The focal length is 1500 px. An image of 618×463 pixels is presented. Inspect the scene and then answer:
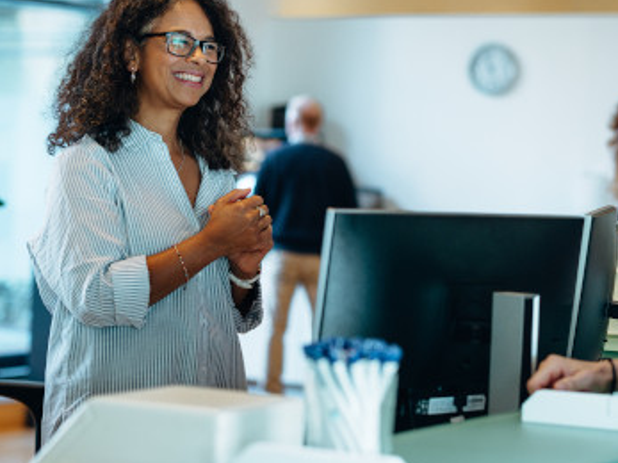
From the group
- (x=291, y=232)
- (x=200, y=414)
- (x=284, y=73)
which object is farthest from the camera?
(x=284, y=73)

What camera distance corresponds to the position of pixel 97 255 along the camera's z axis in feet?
8.64

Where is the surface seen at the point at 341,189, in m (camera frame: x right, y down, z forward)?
(0.17, -0.22, 8.00)

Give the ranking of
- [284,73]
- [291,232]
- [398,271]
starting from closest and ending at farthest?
[398,271], [291,232], [284,73]

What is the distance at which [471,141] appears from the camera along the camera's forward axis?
9212 millimetres

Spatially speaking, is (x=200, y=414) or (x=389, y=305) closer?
(x=200, y=414)

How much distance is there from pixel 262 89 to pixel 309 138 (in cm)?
86

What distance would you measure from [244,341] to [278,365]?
745 mm

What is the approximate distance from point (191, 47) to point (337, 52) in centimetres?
673

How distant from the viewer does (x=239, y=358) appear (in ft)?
9.46

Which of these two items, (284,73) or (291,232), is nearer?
(291,232)

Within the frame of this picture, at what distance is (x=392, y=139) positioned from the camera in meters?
9.46

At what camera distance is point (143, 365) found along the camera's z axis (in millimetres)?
2720

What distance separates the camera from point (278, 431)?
170 centimetres

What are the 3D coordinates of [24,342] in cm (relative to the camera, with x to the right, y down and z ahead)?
(-160, 62, 857)

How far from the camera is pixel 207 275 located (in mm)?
2790

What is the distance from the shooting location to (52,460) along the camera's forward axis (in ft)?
5.73

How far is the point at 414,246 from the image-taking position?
2535 mm

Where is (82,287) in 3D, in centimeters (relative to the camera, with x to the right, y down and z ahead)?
(-39, 10, 260)

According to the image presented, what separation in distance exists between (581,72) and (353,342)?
7416 mm

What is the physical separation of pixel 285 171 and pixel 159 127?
525 centimetres

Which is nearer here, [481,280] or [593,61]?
[481,280]

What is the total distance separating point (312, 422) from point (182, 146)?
135 centimetres
